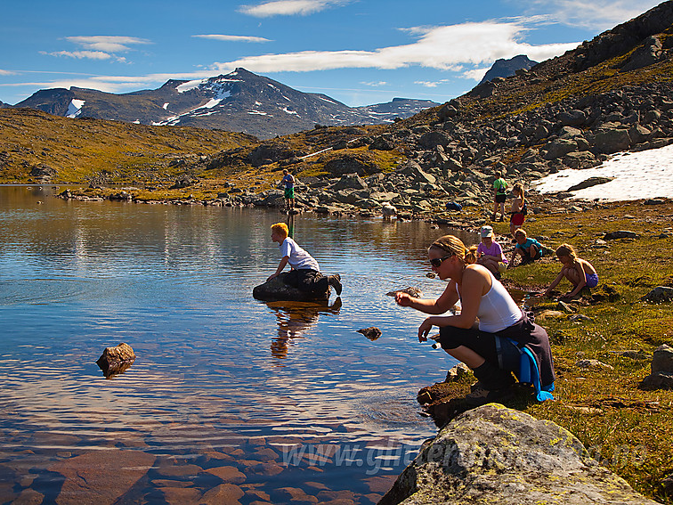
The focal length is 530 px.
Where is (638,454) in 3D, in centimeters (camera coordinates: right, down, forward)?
(389, 260, 694)

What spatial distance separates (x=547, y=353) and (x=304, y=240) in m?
37.6

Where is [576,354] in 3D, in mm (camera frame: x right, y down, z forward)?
(5542, 2367, 12431)

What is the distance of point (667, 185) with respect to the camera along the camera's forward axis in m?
55.9

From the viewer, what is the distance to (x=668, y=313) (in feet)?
48.9

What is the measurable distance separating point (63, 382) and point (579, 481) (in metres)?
11.2

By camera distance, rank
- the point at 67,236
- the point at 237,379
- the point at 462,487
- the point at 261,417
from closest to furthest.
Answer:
the point at 462,487
the point at 261,417
the point at 237,379
the point at 67,236

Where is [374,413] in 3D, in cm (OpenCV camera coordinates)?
(77, 331, 1096)

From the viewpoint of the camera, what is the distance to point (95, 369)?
13.4 meters

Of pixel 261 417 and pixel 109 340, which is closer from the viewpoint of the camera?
pixel 261 417

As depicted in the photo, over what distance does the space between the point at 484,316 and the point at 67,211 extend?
77.3 metres

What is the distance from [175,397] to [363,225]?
49.5 m

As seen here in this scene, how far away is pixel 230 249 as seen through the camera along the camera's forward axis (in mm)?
38687

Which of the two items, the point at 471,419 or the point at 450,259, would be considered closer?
the point at 471,419

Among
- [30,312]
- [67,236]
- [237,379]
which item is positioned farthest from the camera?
[67,236]

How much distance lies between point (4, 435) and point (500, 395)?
9.10 meters

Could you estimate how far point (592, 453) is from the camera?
7.16 metres

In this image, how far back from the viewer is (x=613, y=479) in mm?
6238

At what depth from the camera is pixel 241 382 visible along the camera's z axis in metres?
12.6

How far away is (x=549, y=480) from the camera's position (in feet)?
20.1

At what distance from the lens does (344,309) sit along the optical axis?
2113 centimetres

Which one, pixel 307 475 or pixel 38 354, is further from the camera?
pixel 38 354

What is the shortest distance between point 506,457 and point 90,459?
6.75 metres
